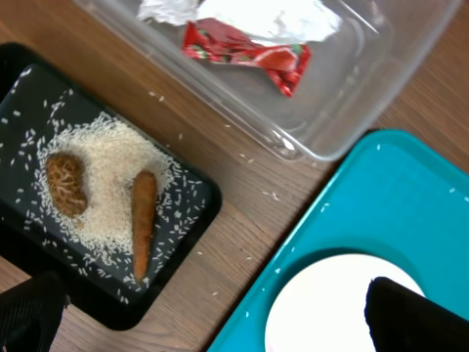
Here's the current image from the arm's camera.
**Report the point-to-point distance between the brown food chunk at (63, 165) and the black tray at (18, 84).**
4.2 in

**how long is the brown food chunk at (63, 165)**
2.6 in

